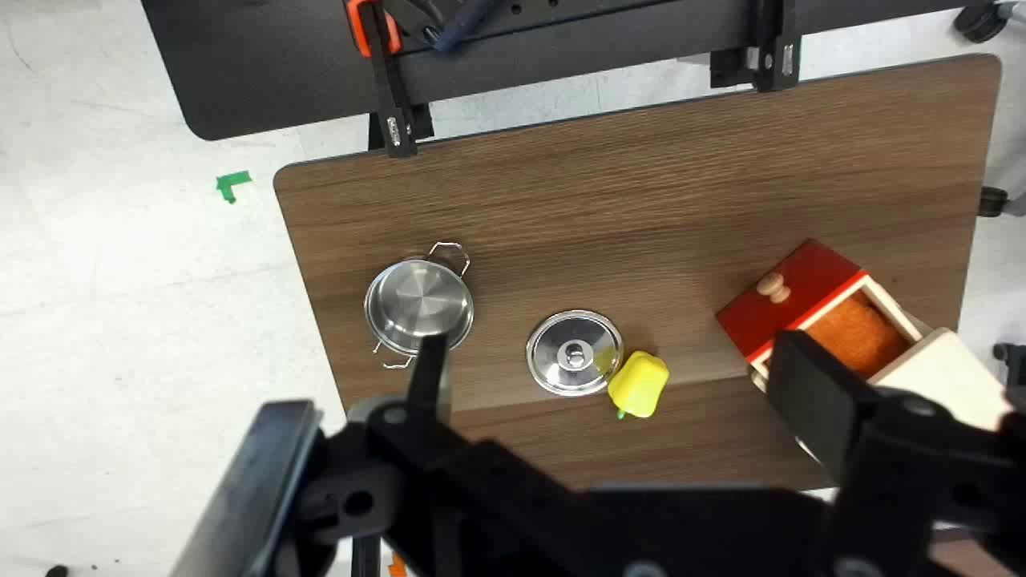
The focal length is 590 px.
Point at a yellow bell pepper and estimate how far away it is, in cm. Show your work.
Position in the image: (639, 384)
Edge pixels: (622, 417), (649, 353)
Apparent size = sqrt((649 - 622)^2 + (417 - 353)^2) = 69 px
Real size: about 7.0 cm
Depth = focal length * real size / apparent size = 590 * 7.0 / 69 = 59.9 cm
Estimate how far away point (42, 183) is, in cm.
126.2
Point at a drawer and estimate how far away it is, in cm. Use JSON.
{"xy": [793, 299], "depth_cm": 51.8}
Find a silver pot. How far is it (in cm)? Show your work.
Position in the image: (421, 300)
Edge pixels: (368, 322), (470, 292)
Apparent size = sqrt((470 - 368)^2 + (322 - 292)^2) = 106 px
Real size: about 10.1 cm
Depth = focal length * real size / apparent size = 590 * 10.1 / 106 = 56.2 cm
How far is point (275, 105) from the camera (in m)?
0.450
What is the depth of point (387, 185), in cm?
53.1
